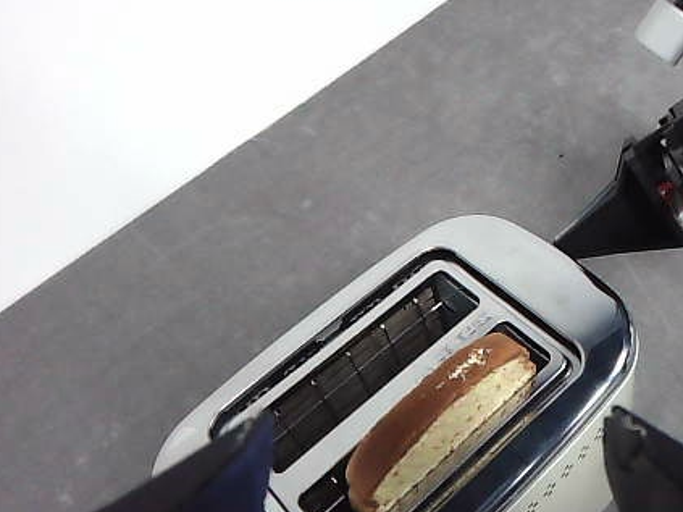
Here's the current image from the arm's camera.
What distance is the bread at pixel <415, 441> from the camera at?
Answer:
I'd estimate 31.9 centimetres.
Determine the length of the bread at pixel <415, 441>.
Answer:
Maybe 10.6 centimetres.
